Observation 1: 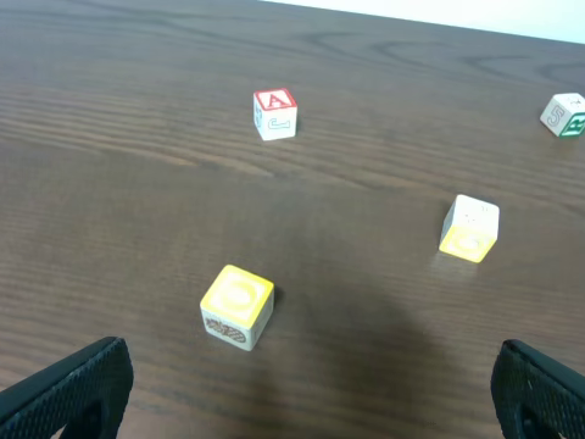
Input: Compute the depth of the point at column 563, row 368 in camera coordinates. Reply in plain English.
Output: That's 74mm.
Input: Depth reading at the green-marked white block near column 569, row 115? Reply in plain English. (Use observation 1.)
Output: Depth: 357mm.
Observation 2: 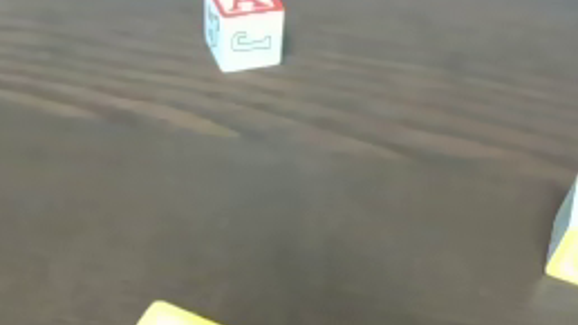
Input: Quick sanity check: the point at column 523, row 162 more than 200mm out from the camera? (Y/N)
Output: Y
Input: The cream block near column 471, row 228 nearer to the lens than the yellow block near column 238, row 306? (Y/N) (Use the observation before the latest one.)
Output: N
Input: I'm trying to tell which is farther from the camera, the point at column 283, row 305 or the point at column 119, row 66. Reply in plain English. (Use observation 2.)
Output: Probably the point at column 119, row 66.
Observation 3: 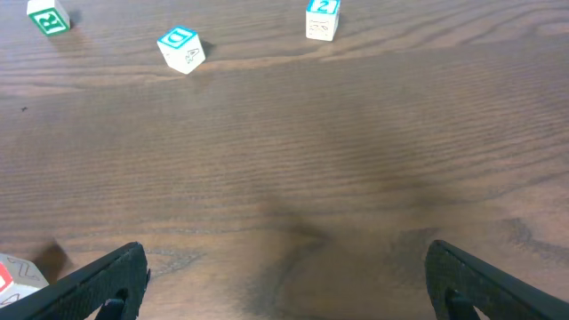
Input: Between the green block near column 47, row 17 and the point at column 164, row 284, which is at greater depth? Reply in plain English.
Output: I think the green block near column 47, row 17.
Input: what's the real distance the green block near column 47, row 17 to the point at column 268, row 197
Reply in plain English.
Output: They're about 347mm apart.
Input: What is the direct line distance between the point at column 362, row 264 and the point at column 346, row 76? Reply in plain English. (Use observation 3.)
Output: Approximately 173mm.
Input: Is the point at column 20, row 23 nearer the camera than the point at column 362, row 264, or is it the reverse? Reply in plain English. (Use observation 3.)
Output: The closer one is the point at column 362, row 264.
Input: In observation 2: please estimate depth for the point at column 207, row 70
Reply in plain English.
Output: The point at column 207, row 70 sits about 349mm away.
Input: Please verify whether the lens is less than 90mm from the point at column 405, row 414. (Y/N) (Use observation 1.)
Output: N
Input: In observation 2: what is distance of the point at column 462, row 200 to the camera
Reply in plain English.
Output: 301mm, roughly.
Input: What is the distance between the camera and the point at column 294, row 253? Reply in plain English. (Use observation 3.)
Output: The point at column 294, row 253 sits about 189mm away.
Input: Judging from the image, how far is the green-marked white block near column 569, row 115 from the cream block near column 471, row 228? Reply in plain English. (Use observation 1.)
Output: Looks like 205mm.
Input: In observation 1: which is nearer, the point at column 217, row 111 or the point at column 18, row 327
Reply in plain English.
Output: Pretty sure it's the point at column 18, row 327.
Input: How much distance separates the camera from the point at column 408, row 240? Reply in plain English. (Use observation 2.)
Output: Approximately 283mm.
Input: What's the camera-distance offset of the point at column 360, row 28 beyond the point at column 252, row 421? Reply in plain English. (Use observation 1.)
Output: It's 310mm farther away.
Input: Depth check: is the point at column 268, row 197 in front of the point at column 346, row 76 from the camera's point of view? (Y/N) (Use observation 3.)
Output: Y
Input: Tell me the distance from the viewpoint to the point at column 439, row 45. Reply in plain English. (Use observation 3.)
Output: 290mm from the camera.
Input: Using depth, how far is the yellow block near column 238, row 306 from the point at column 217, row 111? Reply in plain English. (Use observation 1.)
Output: Estimated: 223mm.
